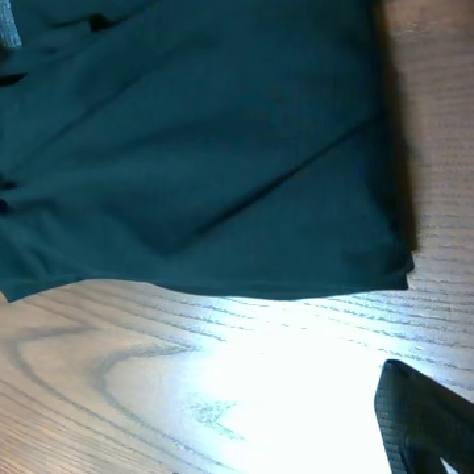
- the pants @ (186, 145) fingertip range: 7.0 in
